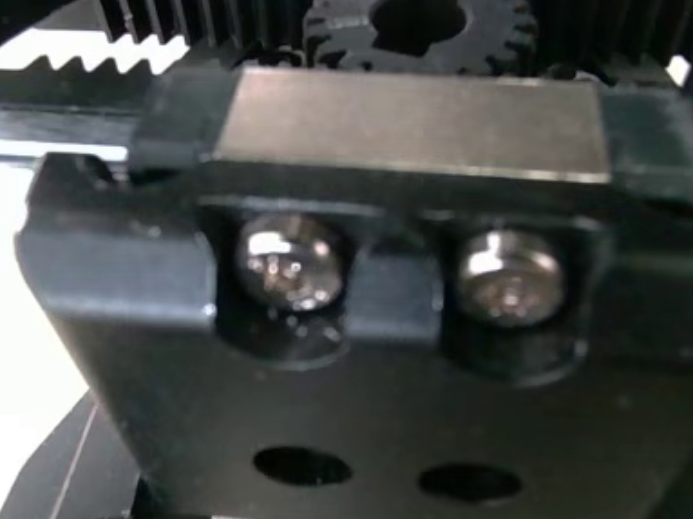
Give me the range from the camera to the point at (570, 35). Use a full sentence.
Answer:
The distance from the camera to the point at (570, 35) is 0.070m.
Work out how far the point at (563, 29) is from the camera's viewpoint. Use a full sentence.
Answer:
The estimated depth of the point at (563, 29) from the camera is 0.070m.
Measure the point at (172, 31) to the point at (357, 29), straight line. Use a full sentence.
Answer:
The straight-line distance between the point at (172, 31) and the point at (357, 29) is 0.020m.
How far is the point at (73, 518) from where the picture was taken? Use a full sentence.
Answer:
The depth at the point at (73, 518) is 0.061m.
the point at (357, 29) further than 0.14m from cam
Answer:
No
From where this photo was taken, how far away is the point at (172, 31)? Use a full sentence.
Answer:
In camera coordinates, the point at (172, 31) has a depth of 0.071m.
